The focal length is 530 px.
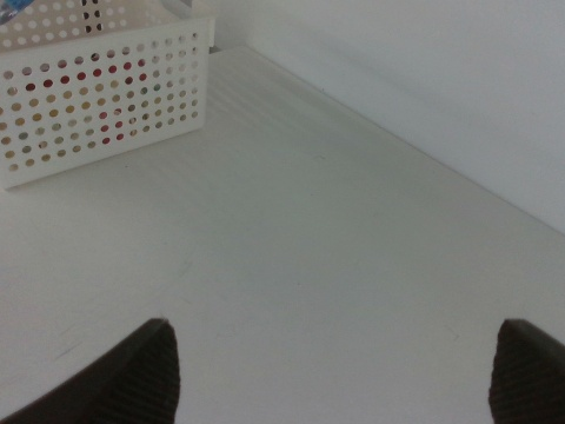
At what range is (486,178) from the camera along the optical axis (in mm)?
622

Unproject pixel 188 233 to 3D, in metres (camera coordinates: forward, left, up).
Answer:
(0.521, 0.091, -0.021)

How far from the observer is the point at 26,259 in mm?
476

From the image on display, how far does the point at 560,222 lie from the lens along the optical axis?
0.57 m

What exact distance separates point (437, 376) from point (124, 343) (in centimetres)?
36.5

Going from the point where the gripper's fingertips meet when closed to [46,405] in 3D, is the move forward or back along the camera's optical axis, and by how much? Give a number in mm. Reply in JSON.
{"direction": "back", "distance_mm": 36}

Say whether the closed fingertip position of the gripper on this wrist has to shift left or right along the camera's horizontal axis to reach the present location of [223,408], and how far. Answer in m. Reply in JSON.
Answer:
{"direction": "left", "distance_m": 0.054}

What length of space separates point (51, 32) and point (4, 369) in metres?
0.42

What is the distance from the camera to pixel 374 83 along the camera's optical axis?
69.3 centimetres

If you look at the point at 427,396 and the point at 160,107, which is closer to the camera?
the point at 427,396

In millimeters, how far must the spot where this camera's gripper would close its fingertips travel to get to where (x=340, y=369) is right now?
313

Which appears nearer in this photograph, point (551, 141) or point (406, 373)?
point (406, 373)

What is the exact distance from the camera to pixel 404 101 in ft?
2.19

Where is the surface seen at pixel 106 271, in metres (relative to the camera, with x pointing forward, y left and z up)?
(0.473, 0.154, -0.052)

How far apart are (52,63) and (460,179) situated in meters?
0.46

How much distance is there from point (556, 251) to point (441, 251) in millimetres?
125

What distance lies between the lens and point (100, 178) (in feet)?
1.88

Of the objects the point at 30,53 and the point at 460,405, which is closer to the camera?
the point at 460,405

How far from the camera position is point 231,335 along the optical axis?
43.3cm

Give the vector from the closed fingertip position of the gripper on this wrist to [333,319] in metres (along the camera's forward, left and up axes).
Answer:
(0.336, -0.032, -0.060)

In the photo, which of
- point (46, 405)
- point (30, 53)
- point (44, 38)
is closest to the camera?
point (46, 405)

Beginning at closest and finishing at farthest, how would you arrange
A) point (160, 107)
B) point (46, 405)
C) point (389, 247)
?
1. point (46, 405)
2. point (389, 247)
3. point (160, 107)

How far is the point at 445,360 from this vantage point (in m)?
0.43

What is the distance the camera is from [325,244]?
0.53m

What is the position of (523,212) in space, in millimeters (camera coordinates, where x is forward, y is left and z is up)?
(595, -273, -1)

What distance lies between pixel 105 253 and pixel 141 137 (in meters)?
0.17

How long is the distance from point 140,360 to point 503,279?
1.563ft
